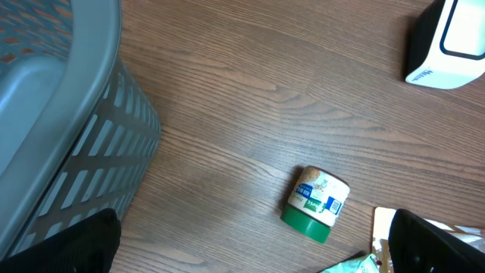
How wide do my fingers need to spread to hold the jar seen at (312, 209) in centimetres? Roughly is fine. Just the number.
6
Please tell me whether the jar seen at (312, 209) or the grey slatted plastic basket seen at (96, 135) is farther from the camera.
jar
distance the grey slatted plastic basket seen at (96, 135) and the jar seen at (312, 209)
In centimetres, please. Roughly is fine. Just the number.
25
